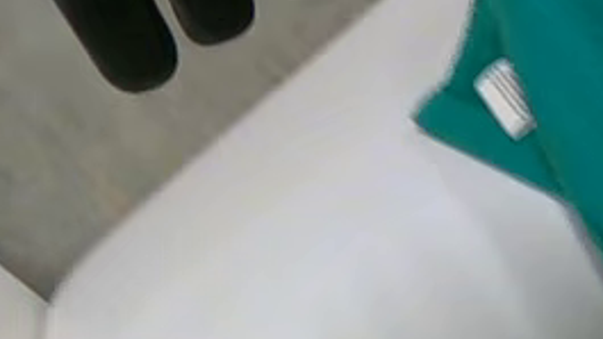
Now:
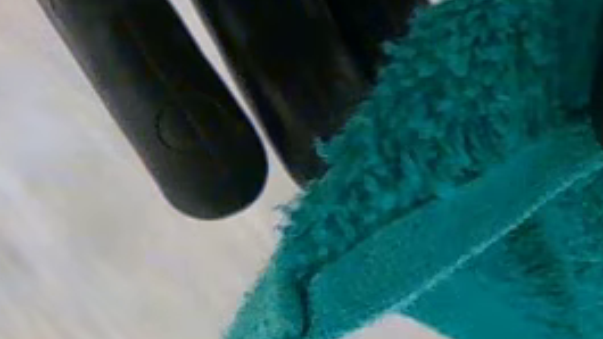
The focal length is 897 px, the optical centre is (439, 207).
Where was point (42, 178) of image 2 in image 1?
out of view
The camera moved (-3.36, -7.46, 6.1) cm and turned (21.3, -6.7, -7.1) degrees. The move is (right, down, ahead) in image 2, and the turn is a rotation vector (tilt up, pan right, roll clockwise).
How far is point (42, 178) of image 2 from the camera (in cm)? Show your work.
Same point in image 1: out of view, so can't triangulate
Depth by eye ≈ 53.2 cm
